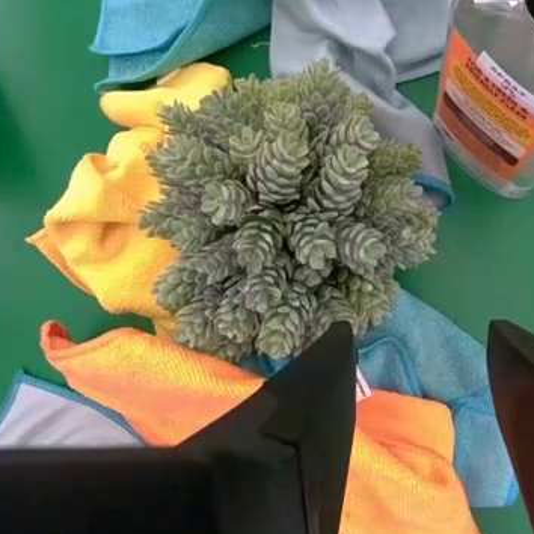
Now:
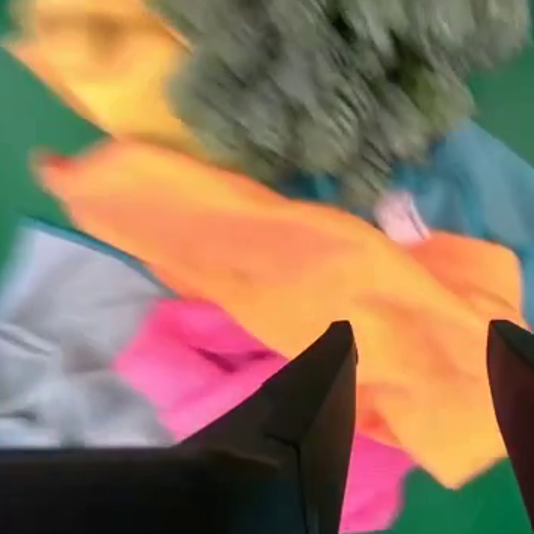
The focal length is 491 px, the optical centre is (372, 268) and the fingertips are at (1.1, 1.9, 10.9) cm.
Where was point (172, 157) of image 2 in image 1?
[154, 339]
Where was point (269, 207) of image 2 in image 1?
[230, 380]
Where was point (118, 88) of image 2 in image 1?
[113, 273]
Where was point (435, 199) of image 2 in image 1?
[376, 363]
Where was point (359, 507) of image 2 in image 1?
out of view
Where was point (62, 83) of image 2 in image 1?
[67, 266]
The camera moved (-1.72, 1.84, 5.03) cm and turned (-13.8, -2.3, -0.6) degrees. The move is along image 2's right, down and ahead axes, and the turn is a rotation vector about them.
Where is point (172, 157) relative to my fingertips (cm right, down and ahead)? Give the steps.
Same point in image 1: (154, 339)
Lens distortion: small
Without the rotation = (154, 339) rotated by (13.8, 2.3, 0.6) degrees = (178, 218)
Parallax in y = 218 - 157 = 61 px
Pixels from centre = 218 - 268 = -50 px
Depth = (focal length · move down - pixels from centre · move ahead) / parallax = (491 · 1.84 - (-50) · 5.03) / 61 = (903.44 - (-251.5)) / 61 = 1154.94 / 61 = 18.9 cm
Right of the camera = (x - centre x) · depth / focal length = (172 - 372) · 18.9 / 491 = -7.7 cm
Down from the camera = (y - centre y) · depth / focal length = (157 - 268) · 18.9 / 491 = -4.3 cm
From the fingertips = (right, down, depth) - fingertips = (-7.7, -4.3, 18.9) - (1.1, 1.9, 10.9) = (-8.8, -6.2, 8.0) cm
Between the fingers? no
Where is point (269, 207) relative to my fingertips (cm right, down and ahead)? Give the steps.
Same point in image 1: (230, 380)
Lens distortion: small
Without the rotation = (230, 380) rotated by (13.8, 2.3, 0.6) degrees = (254, 258)
Parallax in y = 258 - 207 = 51 px
Pixels from centre = 258 - 268 = -10 px
Depth = (focal length · move down - pixels from centre · move ahead) / parallax = (491 · 1.84 - (-10) · 5.03) / 51 = (903.44 - (-50.3)) / 51 = 953.74 / 51 = 18.7 cm
Right of the camera = (x - centre x) · depth / focal length = (269 - 372) · 18.7 / 491 = -3.9 cm
Down from the camera = (y - centre y) · depth / focal length = (207 - 268) · 18.7 / 491 = -2.3 cm
From the fingertips = (right, down, depth) - fingertips = (-3.9, -2.3, 18.7) - (1.1, 1.9, 10.9) = (-5.0, -4.2, 7.8) cm
Between the fingers? no
